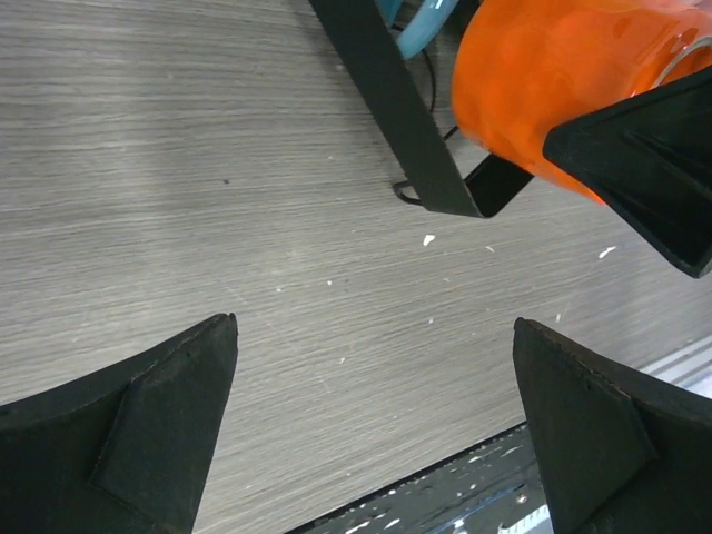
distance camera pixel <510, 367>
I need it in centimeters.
42.5 cm
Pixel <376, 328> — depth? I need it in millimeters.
340 mm
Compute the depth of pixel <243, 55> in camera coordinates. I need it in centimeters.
25.8 cm
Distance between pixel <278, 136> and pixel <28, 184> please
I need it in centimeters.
12.3 cm
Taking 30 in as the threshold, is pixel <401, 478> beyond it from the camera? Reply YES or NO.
NO
